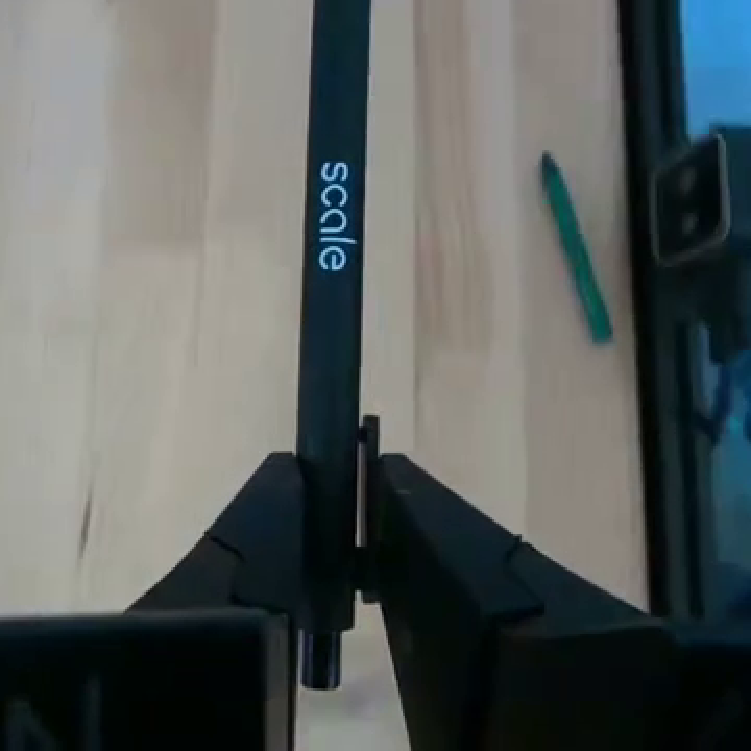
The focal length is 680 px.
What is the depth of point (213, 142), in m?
0.312
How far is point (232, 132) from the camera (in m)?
0.313
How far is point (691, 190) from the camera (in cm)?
26.6
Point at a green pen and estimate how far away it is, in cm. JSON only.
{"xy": [555, 188], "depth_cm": 30.1}
